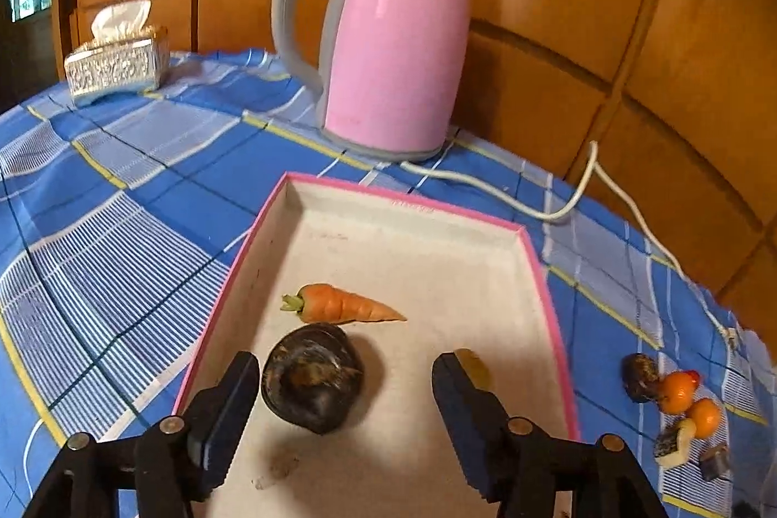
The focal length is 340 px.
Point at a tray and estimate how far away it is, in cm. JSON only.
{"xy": [476, 278], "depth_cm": 23.4}
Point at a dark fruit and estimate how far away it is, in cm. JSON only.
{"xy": [313, 388], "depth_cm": 13.9}
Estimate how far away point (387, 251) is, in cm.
23.9
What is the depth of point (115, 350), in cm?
15.6
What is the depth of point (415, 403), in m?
0.166
